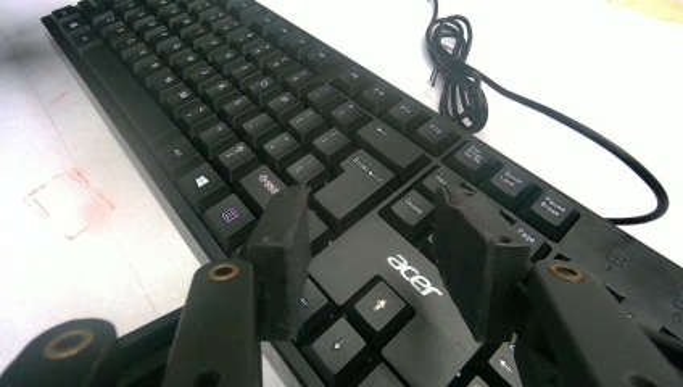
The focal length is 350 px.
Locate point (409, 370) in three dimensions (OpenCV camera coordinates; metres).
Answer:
(0.022, 0.056, 0.111)

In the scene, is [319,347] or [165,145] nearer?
[319,347]

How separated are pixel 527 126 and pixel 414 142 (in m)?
0.079

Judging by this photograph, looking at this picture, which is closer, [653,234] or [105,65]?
[653,234]

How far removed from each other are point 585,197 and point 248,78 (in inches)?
7.30

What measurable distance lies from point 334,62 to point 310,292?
0.137m

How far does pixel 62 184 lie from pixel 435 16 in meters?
0.270

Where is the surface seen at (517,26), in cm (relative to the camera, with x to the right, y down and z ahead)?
(13.7, -12.9, 26.7)

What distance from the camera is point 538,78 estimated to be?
0.748 feet

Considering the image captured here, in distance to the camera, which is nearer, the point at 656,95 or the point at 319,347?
the point at 319,347

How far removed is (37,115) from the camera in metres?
0.213

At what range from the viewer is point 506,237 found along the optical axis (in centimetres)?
7.3

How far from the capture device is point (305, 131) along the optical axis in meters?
0.167

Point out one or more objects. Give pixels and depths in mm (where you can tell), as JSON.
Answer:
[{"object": "coiled cable", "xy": [456, 73]}, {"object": "logo", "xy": [413, 274], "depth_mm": 129}, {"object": "keyboard", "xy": [242, 104], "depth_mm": 182}]

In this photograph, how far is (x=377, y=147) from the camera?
0.160 meters

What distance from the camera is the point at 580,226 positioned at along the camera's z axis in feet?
0.453

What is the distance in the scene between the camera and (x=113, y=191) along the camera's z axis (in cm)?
17.7

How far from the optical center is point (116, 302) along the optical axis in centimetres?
14.3
